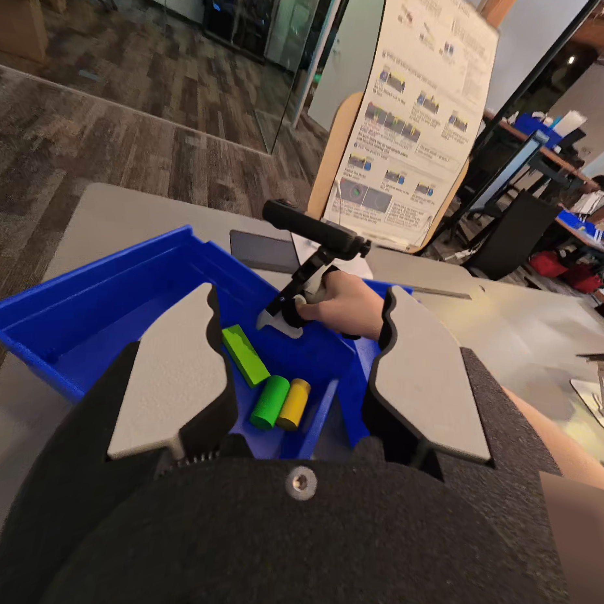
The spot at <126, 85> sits 244 centimetres from the camera.
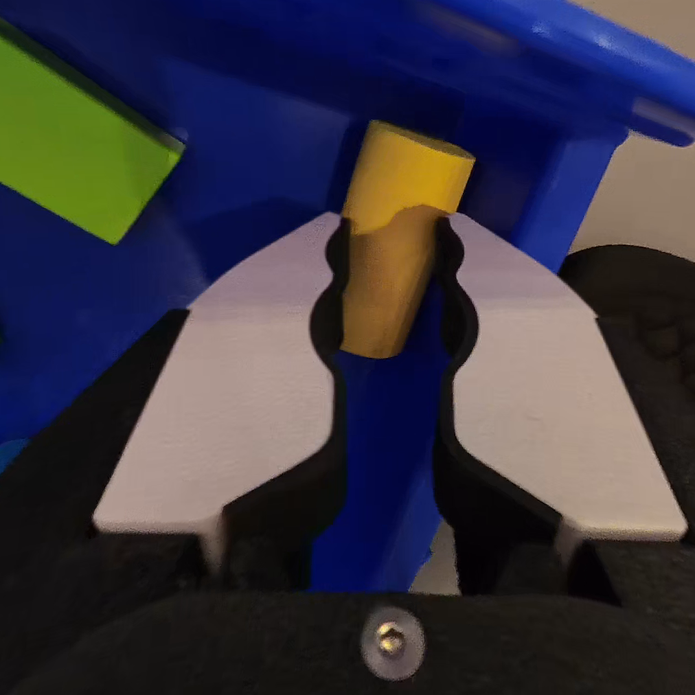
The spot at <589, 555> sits 6 centimetres from the camera.
